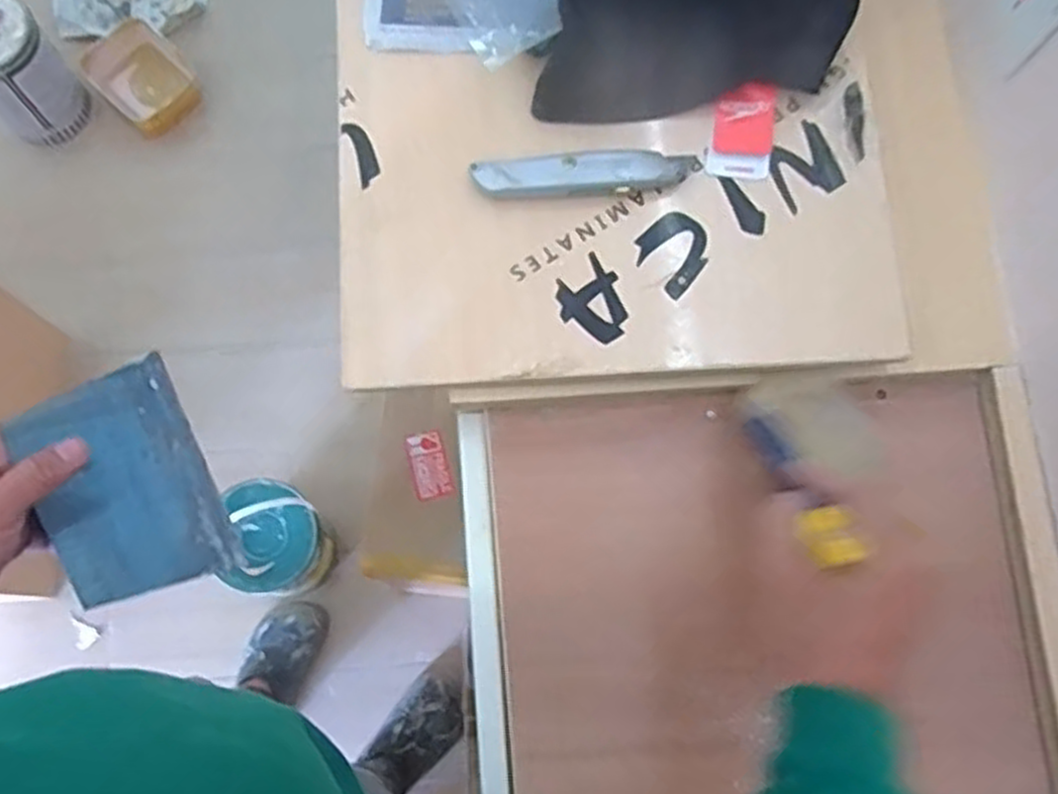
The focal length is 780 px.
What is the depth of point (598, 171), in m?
0.56
